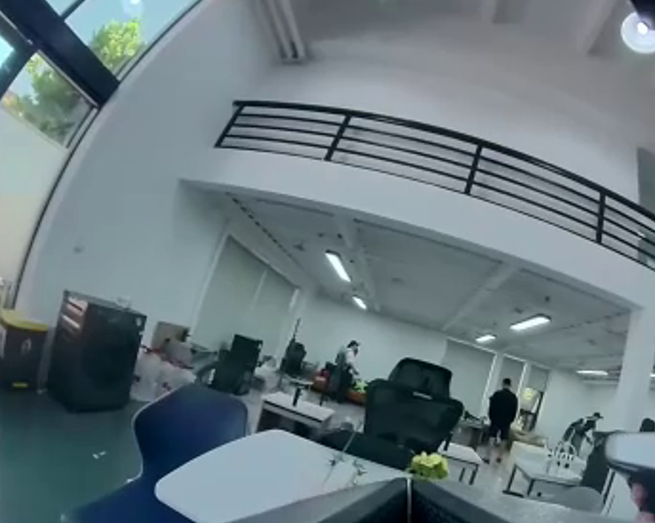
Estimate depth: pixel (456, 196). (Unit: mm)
Pixel (456, 196) sits about 2414 mm away.
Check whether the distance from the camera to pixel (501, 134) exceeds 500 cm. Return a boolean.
false
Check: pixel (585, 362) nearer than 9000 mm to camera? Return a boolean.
true
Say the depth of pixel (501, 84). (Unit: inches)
Maybe 120.4 in.
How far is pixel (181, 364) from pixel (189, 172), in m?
Looks like 2.105 m.
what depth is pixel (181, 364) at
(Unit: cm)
Close to 298.3 cm.
